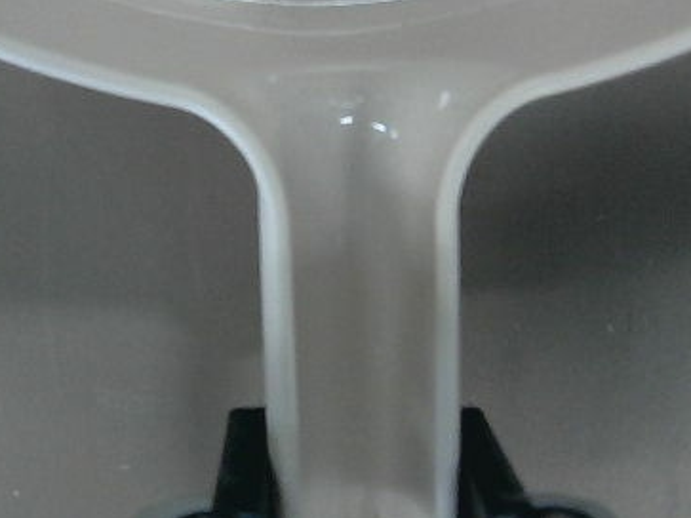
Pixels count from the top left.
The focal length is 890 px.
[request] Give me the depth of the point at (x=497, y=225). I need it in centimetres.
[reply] 20.9 cm
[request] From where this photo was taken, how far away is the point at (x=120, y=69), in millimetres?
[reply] 143 mm
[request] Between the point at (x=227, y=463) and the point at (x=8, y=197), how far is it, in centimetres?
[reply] 9.7 cm
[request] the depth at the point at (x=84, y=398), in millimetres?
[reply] 212 mm
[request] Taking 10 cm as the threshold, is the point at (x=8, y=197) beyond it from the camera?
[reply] yes
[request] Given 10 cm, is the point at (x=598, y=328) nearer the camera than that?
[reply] no
